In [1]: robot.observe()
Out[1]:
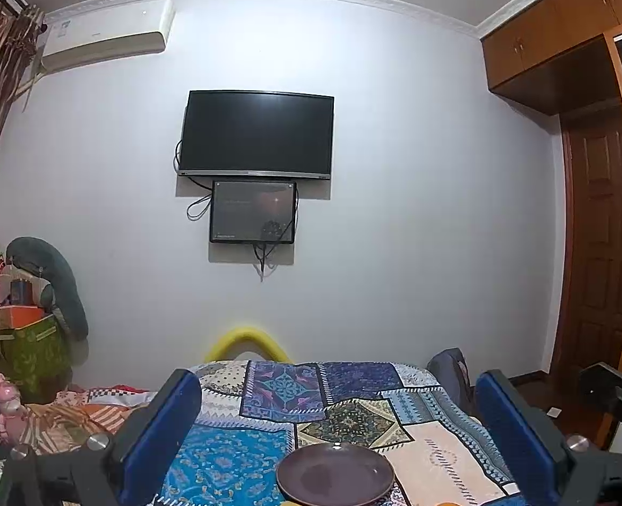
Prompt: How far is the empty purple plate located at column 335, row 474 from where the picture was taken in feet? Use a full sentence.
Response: Measured from the camera, the empty purple plate located at column 335, row 474 is 1.5 feet away.

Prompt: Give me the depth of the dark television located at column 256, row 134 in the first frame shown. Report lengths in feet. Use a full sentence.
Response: The camera sees the dark television located at column 256, row 134 in the first frame shown at a depth of 4.8 feet.

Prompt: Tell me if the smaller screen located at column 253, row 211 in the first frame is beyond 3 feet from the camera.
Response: yes

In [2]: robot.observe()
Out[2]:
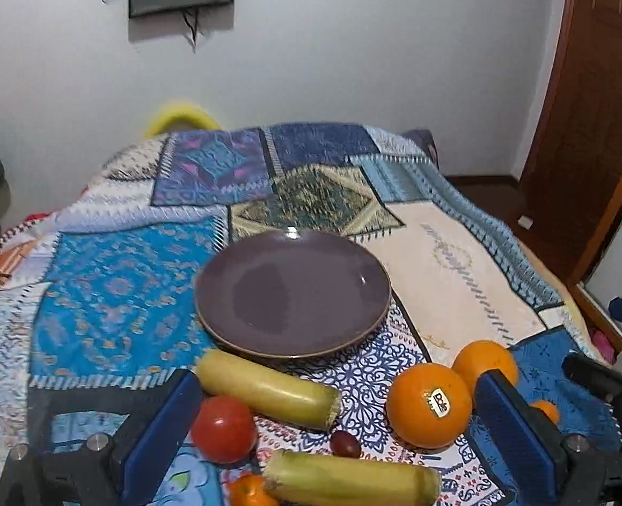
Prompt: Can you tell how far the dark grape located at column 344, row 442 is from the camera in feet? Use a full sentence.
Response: The distance between the lens and the dark grape located at column 344, row 442 is 0.7 feet.

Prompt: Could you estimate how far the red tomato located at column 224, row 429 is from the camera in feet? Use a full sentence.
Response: By my estimate, the red tomato located at column 224, row 429 is 0.6 feet from the camera.

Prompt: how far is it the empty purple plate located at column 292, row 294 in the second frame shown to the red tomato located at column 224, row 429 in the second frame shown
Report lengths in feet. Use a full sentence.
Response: The direct distance between the empty purple plate located at column 292, row 294 in the second frame shown and the red tomato located at column 224, row 429 in the second frame shown works out to 0.5 feet.

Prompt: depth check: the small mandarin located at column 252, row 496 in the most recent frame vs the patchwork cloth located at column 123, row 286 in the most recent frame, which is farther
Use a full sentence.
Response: Of the small mandarin located at column 252, row 496 in the most recent frame and the patchwork cloth located at column 123, row 286 in the most recent frame, the one sitting further away is the patchwork cloth.

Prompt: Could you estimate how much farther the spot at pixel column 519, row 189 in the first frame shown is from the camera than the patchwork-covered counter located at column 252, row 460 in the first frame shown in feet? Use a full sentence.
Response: From the camera, the spot at pixel column 519, row 189 in the first frame shown is more distant than the patchwork-covered counter located at column 252, row 460 in the first frame shown by 4.3 feet.

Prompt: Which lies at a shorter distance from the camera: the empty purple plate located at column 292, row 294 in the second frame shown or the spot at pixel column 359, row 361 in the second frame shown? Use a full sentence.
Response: Of the empty purple plate located at column 292, row 294 in the second frame shown and the spot at pixel column 359, row 361 in the second frame shown, nearest the camera position is the spot at pixel column 359, row 361 in the second frame shown.

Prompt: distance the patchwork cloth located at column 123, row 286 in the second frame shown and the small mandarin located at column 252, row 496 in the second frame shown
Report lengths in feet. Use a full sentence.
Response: The real-world distance between the patchwork cloth located at column 123, row 286 in the second frame shown and the small mandarin located at column 252, row 496 in the second frame shown is approximately 0.9 feet.

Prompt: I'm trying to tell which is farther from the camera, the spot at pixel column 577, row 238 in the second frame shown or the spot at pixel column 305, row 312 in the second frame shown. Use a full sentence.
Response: Of the spot at pixel column 577, row 238 in the second frame shown and the spot at pixel column 305, row 312 in the second frame shown, the more remote from the camera is the spot at pixel column 577, row 238 in the second frame shown.

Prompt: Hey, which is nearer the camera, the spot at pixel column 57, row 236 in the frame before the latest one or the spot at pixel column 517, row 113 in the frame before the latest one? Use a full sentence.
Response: Between the spot at pixel column 517, row 113 in the frame before the latest one and the spot at pixel column 57, row 236 in the frame before the latest one, the nearer to the camera turns out to be the spot at pixel column 57, row 236 in the frame before the latest one.

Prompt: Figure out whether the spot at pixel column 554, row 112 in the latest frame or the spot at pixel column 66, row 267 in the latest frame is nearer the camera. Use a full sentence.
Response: The nearer to the camera, of the spot at pixel column 66, row 267 in the latest frame and the spot at pixel column 554, row 112 in the latest frame, is the spot at pixel column 66, row 267 in the latest frame.

